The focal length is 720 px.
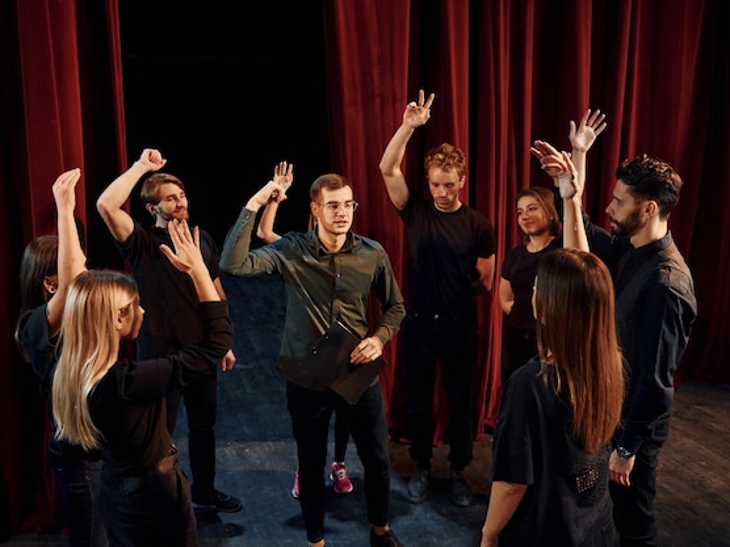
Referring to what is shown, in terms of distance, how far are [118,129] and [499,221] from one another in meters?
1.81

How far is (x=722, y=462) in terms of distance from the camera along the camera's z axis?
11.2 ft

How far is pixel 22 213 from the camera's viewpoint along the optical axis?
280 centimetres

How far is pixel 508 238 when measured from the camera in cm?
371

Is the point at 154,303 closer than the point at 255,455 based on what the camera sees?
Yes

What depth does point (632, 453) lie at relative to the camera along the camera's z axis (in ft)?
7.24

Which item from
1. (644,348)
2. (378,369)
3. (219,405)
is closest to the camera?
(644,348)

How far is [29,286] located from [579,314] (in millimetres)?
1674

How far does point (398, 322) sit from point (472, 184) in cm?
118

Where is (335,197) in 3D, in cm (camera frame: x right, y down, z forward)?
(-10, -27, 252)

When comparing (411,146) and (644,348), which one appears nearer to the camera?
(644,348)

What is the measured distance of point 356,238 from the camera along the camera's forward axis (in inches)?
106

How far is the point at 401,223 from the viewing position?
3.42 metres

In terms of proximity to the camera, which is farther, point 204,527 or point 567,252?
point 204,527

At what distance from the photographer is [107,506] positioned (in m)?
1.92

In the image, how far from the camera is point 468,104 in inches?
135

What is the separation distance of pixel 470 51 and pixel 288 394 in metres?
1.95

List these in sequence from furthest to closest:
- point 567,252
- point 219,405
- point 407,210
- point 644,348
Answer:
point 219,405
point 407,210
point 644,348
point 567,252

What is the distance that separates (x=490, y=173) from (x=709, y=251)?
1831mm

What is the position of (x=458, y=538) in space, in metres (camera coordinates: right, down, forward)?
(0.36, 1.03, 2.81)

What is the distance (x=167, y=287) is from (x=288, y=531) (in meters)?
1.07

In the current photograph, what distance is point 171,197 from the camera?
8.79 feet

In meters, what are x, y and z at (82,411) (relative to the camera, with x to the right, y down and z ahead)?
(-0.69, 0.33, 1.76)
